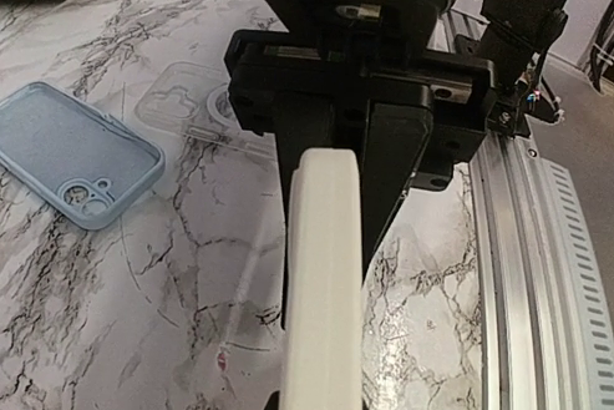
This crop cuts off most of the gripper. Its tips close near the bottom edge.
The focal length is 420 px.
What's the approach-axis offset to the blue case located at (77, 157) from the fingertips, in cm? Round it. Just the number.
17
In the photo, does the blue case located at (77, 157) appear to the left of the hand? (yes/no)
yes
